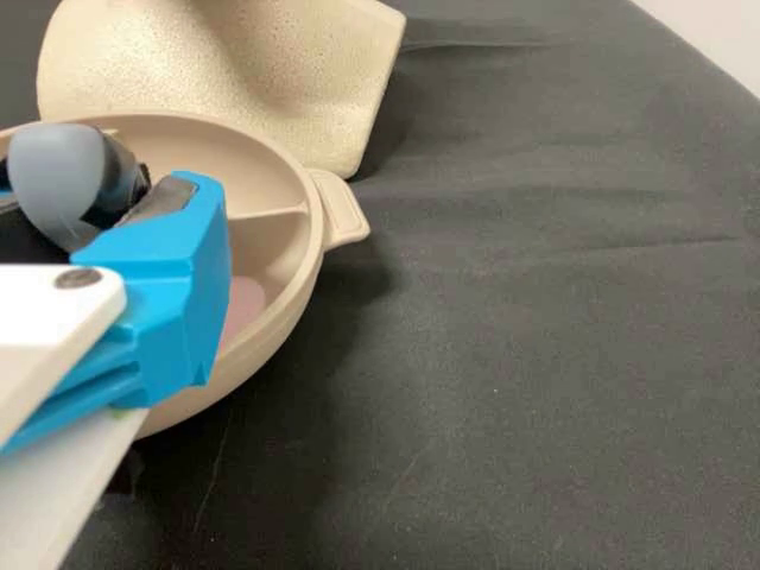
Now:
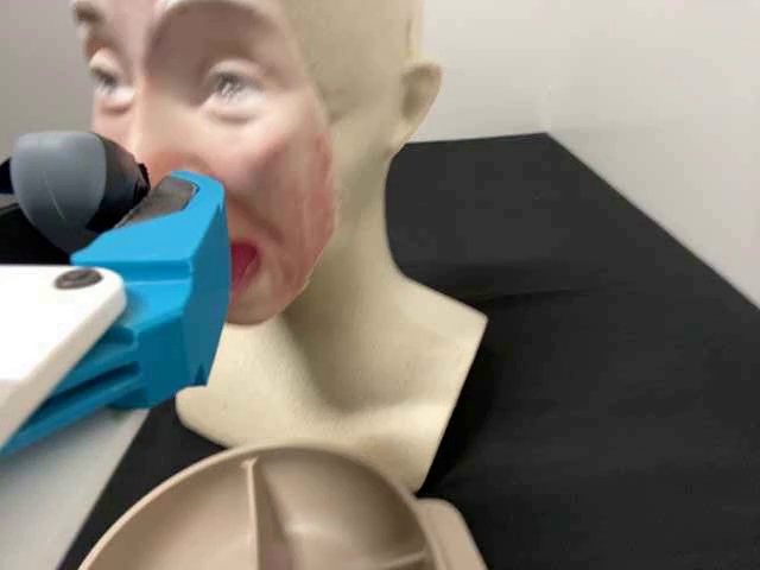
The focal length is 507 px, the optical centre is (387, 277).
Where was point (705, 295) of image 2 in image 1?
[655, 53]
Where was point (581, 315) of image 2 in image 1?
[520, 64]
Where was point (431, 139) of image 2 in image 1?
out of view
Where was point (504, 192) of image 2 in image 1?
out of view
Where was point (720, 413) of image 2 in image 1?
[646, 144]
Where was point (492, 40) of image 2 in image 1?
out of view
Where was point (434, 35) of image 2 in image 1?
out of view
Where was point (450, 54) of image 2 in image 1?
out of view
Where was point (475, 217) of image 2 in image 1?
out of view
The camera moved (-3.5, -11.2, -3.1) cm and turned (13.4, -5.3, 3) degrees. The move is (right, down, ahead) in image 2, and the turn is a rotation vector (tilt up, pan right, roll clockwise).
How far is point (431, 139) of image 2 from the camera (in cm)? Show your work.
Same point in image 1: out of view, so can't triangulate
Depth ~ 92.5 cm
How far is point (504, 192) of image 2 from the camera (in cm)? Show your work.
Same point in image 1: out of view, so can't triangulate
Depth ~ 70.2 cm
